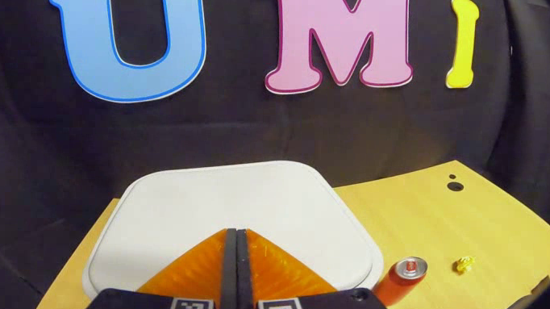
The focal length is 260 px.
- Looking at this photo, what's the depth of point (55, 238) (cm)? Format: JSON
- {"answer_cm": 55.9}
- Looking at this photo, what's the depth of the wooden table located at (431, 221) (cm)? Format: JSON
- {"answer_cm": 55.8}
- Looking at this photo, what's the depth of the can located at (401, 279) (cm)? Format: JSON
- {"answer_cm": 30.2}
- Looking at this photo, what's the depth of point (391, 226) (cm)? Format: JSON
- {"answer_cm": 56.6}
